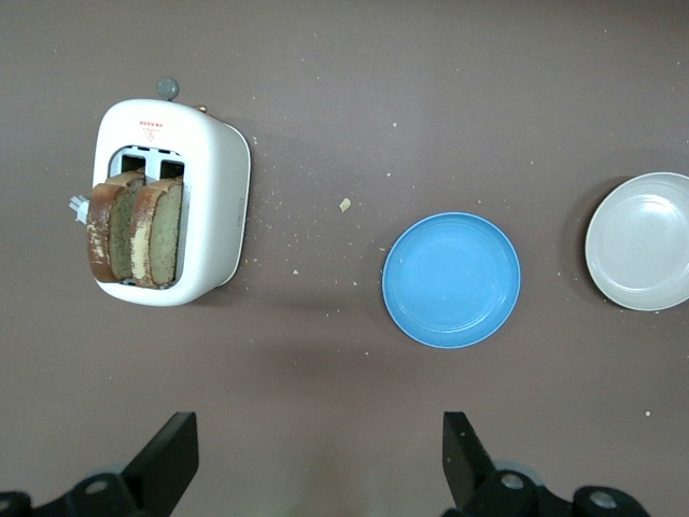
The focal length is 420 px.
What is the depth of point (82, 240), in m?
0.61
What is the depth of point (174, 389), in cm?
64.9
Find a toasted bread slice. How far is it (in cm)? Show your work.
Position in the image: (109, 220)
Opposite edges: (104, 282), (119, 175)
Apparent span = √((119 − 104)² + (282 − 175)²) = 108 px
Actual span ≈ 10.5 cm
Distance = focal length × actual span ÷ apparent span = 420 × 10.5 ÷ 108 = 40.8 cm
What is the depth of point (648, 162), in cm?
59.5
